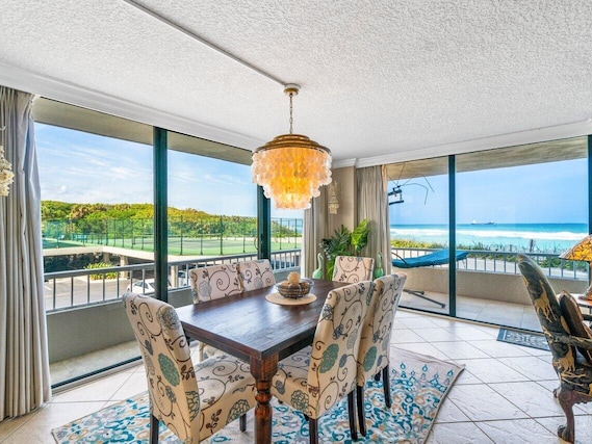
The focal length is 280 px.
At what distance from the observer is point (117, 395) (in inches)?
87.2

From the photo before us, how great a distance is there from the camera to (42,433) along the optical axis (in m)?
1.78

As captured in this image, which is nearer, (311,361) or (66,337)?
(311,361)

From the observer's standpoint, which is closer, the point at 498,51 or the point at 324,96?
the point at 498,51

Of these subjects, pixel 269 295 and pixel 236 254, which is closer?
pixel 269 295

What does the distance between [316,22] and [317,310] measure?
172 centimetres

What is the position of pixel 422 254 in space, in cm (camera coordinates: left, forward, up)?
(-241, 545, -61)

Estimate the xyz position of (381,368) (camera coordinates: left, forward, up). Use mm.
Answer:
(-593, 1986, -1022)

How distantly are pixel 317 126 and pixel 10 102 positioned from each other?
8.48 feet

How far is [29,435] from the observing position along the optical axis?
1765 mm

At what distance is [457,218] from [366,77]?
9.16 feet

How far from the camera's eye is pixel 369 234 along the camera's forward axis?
15.5 ft

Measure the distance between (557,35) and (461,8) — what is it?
0.69m

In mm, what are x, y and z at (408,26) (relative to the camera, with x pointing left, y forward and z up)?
(-602, 1534, 1050)

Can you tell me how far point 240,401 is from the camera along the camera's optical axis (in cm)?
153

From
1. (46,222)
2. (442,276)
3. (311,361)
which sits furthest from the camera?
(442,276)

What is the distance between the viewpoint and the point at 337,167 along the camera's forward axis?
16.5 feet

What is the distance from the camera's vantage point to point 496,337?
3348mm

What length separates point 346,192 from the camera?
194 inches

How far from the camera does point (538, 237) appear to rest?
14.5ft

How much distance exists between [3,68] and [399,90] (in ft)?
9.30

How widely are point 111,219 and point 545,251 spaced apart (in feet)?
19.0

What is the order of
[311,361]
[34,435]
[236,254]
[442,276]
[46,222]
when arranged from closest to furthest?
[311,361] → [34,435] → [46,222] → [236,254] → [442,276]
